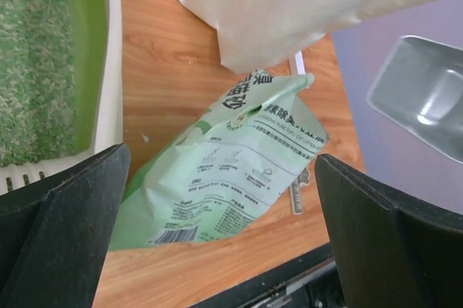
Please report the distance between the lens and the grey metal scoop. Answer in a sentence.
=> The photo places the grey metal scoop at a depth of 24.8 centimetres.
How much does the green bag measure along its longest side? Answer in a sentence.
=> The actual length of the green bag is close to 24.4 centimetres.
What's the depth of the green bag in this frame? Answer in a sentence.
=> The green bag lies at roughly 38.5 centimetres from the camera.
